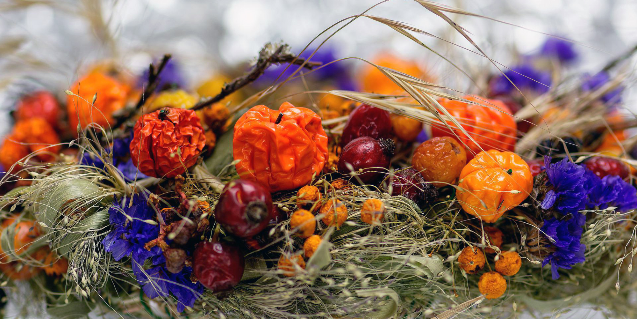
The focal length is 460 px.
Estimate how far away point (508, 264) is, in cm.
15.1
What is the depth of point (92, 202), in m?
0.159
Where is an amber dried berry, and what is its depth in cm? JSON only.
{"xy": [439, 160], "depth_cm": 15.5}
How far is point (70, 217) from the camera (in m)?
0.155
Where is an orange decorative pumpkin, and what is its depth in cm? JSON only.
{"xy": [279, 146], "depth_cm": 14.5}
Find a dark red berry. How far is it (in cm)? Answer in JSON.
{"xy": [244, 208], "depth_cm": 12.9}
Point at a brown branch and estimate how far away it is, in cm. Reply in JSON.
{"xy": [257, 72], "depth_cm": 16.7}
